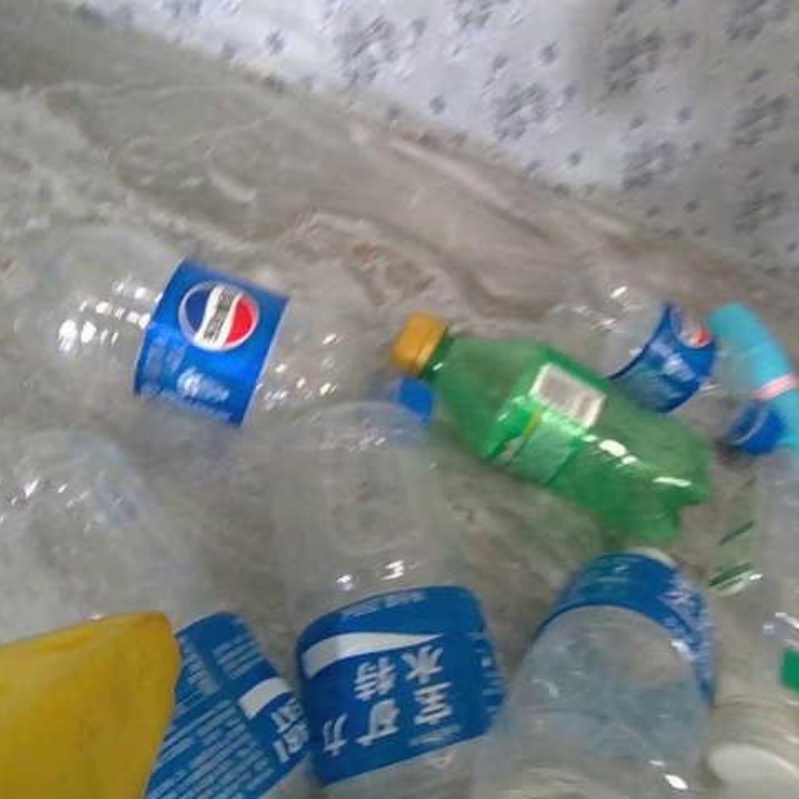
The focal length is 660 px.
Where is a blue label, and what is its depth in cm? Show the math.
Pixel: (400, 673)
Edge pixels: (368, 599), (418, 754)
Span in pixels = √((418 − 368)² + (754 − 599)²) = 163 px
Actual span ≈ 4.6 cm
Distance = focal length × actual span / span in pixels = 660 × 4.6 / 163 = 18.6 cm
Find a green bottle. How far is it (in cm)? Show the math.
Pixel: (533, 411)
Edge pixels: (398, 336), (696, 502)
Span in pixels = √((696 − 398)² + (502 − 336)²) = 341 px
Actual span ≈ 15.7 cm
Distance = focal length × actual span / span in pixels = 660 × 15.7 / 341 = 30.4 cm
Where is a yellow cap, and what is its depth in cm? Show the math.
Pixel: (421, 333)
Edge pixels: (400, 370), (431, 315)
Span in pixels = √((431 − 400)² + (370 − 315)²) = 63 px
Actual span ≈ 3.0 cm
Distance = focal length × actual span / span in pixels = 660 × 3.0 / 63 = 31.4 cm
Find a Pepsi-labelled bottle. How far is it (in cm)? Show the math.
Pixel: (122, 317)
Edge pixels: (37, 287), (324, 399)
Span in pixels = √((324 − 37)² + (399 − 287)²) = 308 px
Actual span ≈ 10.8 cm
Distance = focal length × actual span / span in pixels = 660 × 10.8 / 308 = 23.1 cm
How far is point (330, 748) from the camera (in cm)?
18.6
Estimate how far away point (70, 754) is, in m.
0.072
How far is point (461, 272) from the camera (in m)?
0.402
